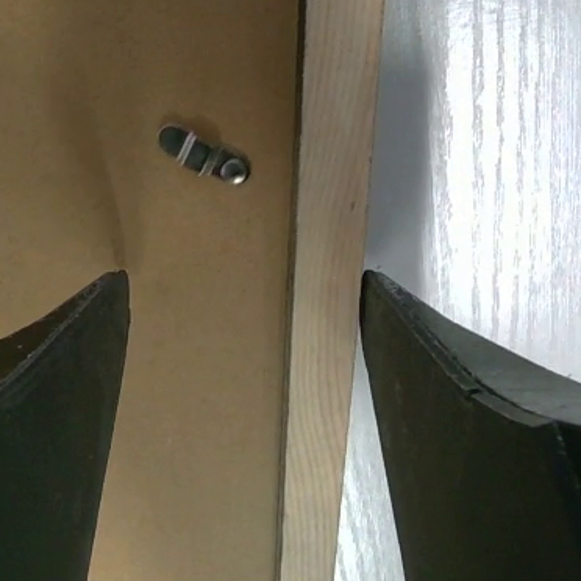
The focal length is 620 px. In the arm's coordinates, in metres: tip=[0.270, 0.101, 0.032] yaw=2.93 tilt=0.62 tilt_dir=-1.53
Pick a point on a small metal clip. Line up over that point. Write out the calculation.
Small metal clip: at (225, 163)
Going straight down, the gripper lands at: (252, 271)
Gap right in the image ≈ -0.006 m
Gap up in the image ≈ 0.028 m
Image right, in the arm's axes = (cos(yaw), sin(yaw)) = (cos(2.93), sin(2.93)) = (-0.978, 0.210)
Image up, in the arm's axes = (-sin(yaw), cos(yaw)) = (-0.210, -0.978)
Move = gap right × image right + gap up × image up = -0.006 × (-0.978, 0.210) + 0.028 × (-0.210, -0.978) = (0.000, -0.029) m
New position = tip + move = (0.270, 0.101) + (0.000, -0.029) = (0.270, 0.072) m
Distance to move = √(0.000² + (-0.029)²) = 0.029 m
Lined up before moving (within 0.02 m)? 0.029 ≥ 0.02, so no
